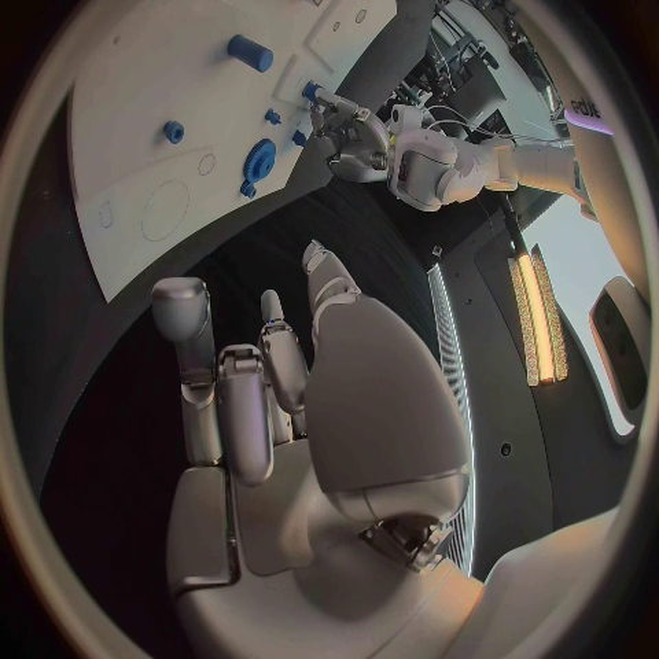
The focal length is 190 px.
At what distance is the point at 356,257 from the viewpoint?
1327 millimetres

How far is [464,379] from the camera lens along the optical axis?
1.227m

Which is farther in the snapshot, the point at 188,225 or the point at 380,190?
the point at 380,190

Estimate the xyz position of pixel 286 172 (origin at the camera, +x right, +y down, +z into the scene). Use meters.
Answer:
(-0.082, -0.271, 0.340)

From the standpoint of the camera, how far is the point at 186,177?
139mm

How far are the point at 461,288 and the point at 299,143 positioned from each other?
7.094ft

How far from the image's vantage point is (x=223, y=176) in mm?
191

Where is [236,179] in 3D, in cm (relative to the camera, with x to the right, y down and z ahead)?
(-12.9, -17.8, 22.1)

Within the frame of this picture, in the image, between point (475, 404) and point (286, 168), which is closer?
point (286, 168)

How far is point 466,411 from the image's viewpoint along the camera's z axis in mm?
1080

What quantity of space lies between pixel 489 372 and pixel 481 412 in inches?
10.35

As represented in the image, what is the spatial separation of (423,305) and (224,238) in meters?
1.942

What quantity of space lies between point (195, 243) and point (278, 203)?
26.9 centimetres

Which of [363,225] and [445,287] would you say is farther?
[445,287]

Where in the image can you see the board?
[153, 124]

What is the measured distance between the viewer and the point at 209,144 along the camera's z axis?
0.128 metres

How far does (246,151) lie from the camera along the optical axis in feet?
0.643

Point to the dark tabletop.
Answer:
(77, 345)

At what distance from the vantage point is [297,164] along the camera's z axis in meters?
0.363
